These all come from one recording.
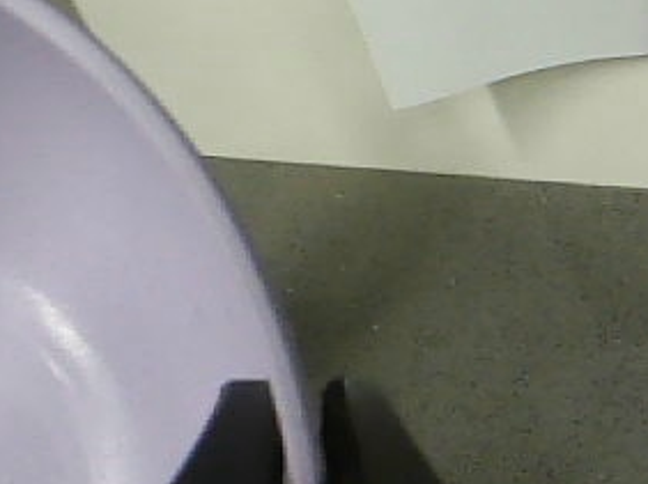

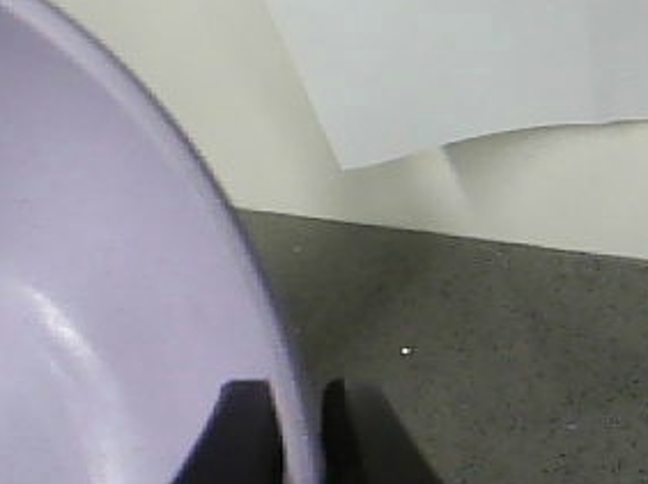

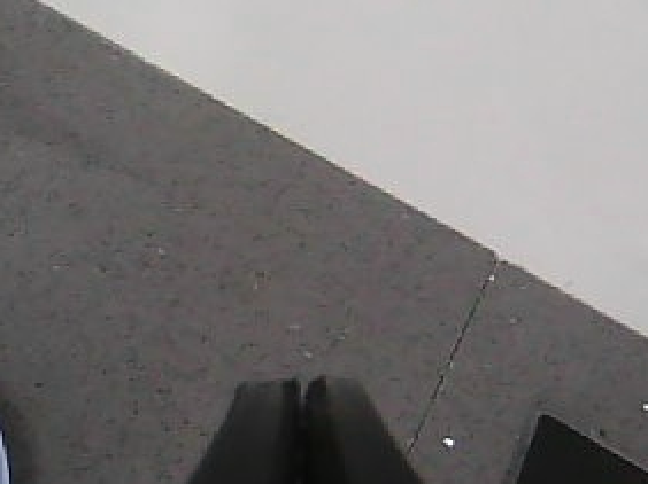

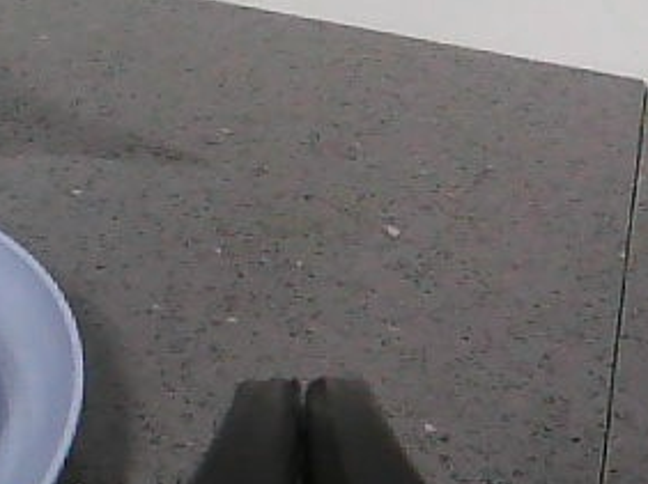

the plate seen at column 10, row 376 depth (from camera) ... 34.3 cm
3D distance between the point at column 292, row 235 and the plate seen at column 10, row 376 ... 14.0 cm
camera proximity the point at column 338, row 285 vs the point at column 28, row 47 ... The point at column 338, row 285
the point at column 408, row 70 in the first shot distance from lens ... 68.0 cm
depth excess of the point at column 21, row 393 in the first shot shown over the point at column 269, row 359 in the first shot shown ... 4.7 cm
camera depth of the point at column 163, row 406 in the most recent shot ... 35.1 cm
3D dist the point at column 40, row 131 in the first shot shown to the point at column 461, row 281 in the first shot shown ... 61.5 cm
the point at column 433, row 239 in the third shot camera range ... 75.5 cm
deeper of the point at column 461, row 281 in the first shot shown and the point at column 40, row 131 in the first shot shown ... The point at column 461, row 281 in the first shot shown
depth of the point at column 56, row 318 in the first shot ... 16.2 cm
